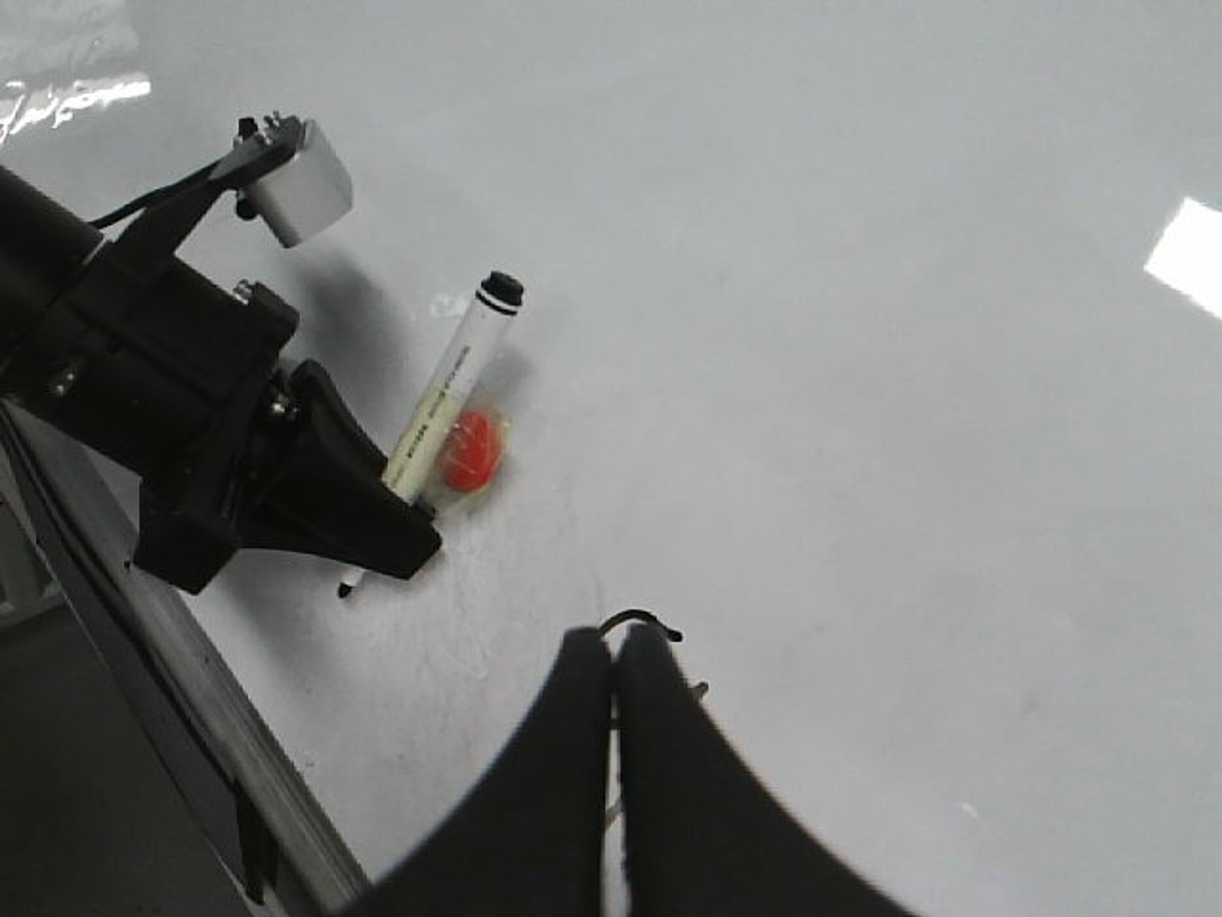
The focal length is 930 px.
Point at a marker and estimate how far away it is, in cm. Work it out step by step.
Position in the image: (493, 306)
Opposite edges: (395, 491), (510, 277)
Apparent span = √((510 − 395)² + (491 − 277)²) = 243 px
Physical span ≈ 8.4 cm
Distance = focal length × physical span / apparent span = 930 × 8.4 / 243 = 32.1 cm
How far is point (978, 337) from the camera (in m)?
0.29
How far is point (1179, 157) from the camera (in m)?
0.28
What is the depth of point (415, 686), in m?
0.35
